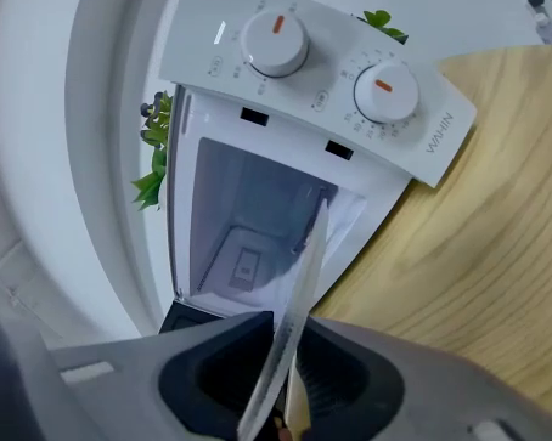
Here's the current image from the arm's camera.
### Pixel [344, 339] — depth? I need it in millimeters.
~71 mm

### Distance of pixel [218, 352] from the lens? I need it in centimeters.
~6.0 cm

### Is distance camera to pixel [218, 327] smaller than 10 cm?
yes

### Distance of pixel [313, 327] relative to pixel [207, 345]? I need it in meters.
~0.053 m

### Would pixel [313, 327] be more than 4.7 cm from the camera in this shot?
yes

